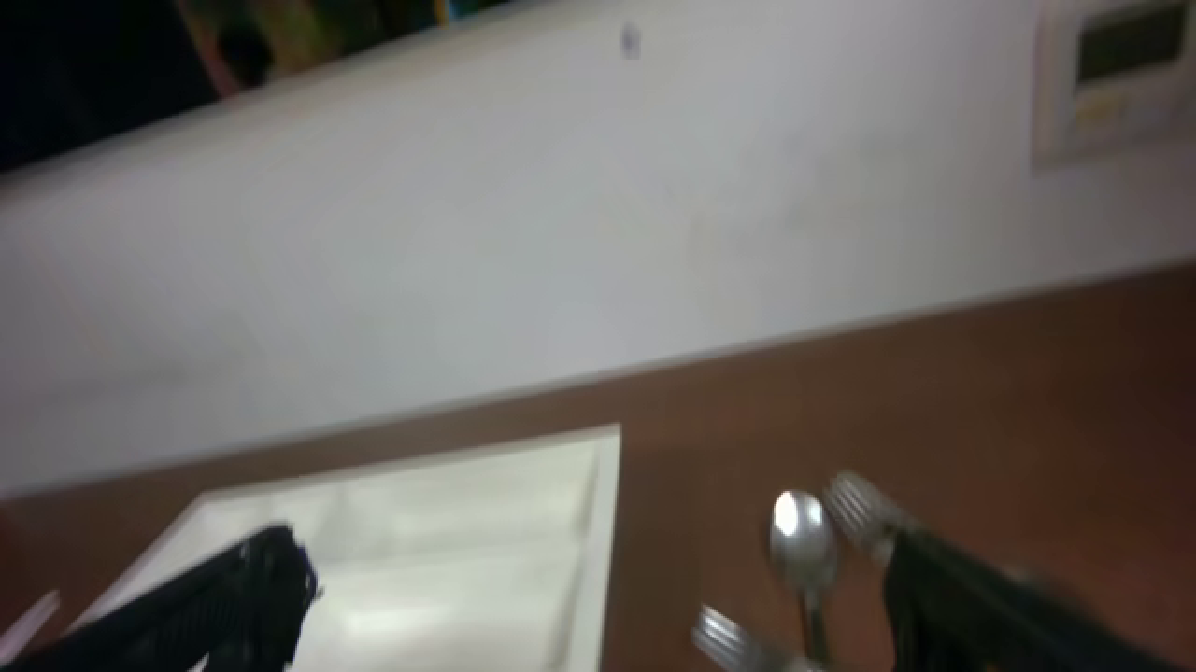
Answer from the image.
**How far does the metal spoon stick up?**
0.018 metres

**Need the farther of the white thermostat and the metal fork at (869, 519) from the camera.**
The white thermostat

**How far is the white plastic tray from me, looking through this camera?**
0.435 metres

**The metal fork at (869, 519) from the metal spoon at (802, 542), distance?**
0.053 metres

